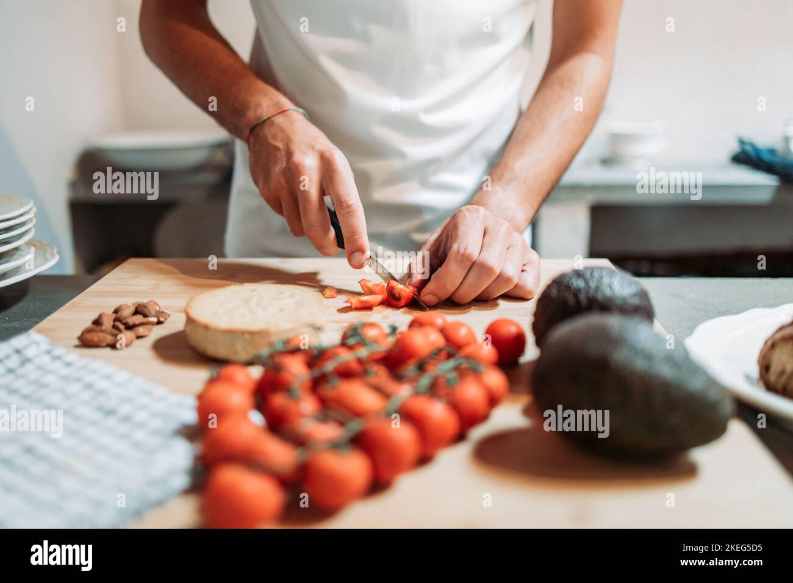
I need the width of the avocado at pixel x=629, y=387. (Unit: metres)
0.070

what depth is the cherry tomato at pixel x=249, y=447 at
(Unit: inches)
18.2

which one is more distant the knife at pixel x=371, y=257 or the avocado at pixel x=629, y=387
knife

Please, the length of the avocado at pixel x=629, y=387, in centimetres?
10.3

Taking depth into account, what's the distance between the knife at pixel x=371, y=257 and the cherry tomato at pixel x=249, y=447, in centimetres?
33.4

